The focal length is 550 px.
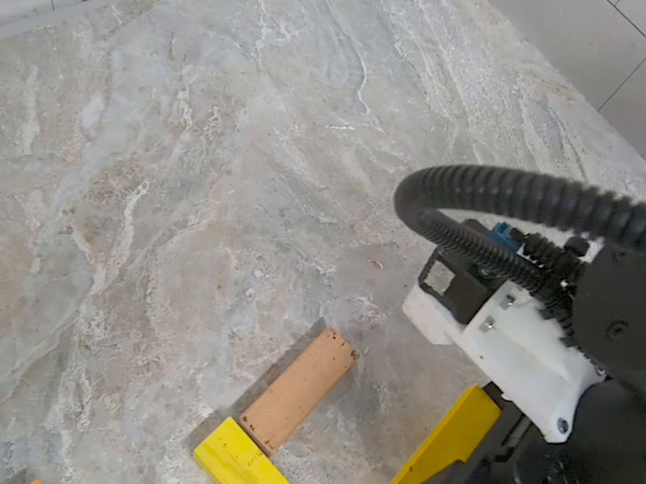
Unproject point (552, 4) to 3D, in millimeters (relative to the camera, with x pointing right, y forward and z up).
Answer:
(259, 659, 247)

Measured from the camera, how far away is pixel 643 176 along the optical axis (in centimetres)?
56.3

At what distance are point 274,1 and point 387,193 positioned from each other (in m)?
0.208

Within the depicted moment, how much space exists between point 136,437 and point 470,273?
0.214m

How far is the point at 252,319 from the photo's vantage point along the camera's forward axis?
36.1 cm

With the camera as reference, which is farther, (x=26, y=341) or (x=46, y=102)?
(x=46, y=102)

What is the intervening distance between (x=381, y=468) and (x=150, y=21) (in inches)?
14.78

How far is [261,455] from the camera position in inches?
12.12

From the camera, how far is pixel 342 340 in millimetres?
357

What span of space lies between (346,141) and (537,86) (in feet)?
0.794

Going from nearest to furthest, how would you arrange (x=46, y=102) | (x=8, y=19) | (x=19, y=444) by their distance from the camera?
(x=19, y=444)
(x=46, y=102)
(x=8, y=19)

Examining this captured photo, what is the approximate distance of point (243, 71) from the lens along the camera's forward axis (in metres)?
0.471

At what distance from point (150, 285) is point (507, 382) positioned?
23.5 centimetres

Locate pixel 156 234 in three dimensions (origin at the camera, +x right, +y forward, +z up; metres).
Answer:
(-0.114, 0.373, 0.002)

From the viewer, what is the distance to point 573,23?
65.0 cm

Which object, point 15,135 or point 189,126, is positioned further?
point 189,126

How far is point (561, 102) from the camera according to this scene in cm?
58.3

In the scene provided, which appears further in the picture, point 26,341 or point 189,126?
point 189,126

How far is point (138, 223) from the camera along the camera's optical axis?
0.373 m

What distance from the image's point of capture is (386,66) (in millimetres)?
527

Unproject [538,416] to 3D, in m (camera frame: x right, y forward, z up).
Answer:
(0.082, 0.205, -0.064)

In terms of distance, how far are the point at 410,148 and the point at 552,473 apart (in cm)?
31.1

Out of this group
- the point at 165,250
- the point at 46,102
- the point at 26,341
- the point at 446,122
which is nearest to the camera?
the point at 26,341
